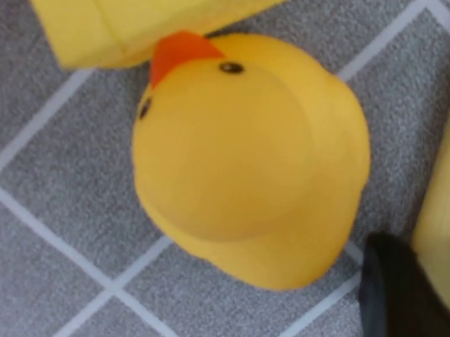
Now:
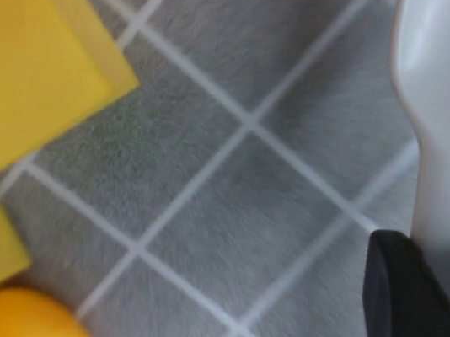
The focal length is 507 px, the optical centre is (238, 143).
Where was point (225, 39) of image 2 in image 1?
out of view
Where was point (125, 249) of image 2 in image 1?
[413, 0]
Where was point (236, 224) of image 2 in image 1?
out of view
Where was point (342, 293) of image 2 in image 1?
out of view
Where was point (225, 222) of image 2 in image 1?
out of view
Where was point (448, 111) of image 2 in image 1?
out of view
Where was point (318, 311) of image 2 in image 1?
out of view
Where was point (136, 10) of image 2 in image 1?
out of view
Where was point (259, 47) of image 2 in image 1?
out of view
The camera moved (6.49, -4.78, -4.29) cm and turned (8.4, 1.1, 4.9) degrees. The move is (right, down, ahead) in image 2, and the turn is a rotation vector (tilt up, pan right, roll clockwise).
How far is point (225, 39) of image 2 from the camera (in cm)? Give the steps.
Same point in image 1: out of view, so can't triangulate
Estimated depth ≈ 13.8 cm
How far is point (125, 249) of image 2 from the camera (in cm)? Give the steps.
Same point in image 1: (413, 0)
Lens distortion: small
Without the rotation = (413, 0) rotated by (-8.4, -1.1, -4.9) degrees = (388, 65)
Parallax in x = 388 - 125 = 263 px
Pixels from centre = 388 - 238 = 150 px
Depth = (focal length * move right - pixels from centre * move ahead) / parallax = (507 * 6.49 - 150 * (-4.29)) / 263 = (3290.43 - (-643.5)) / 263 = 3933.93 / 263 = 15.0 cm
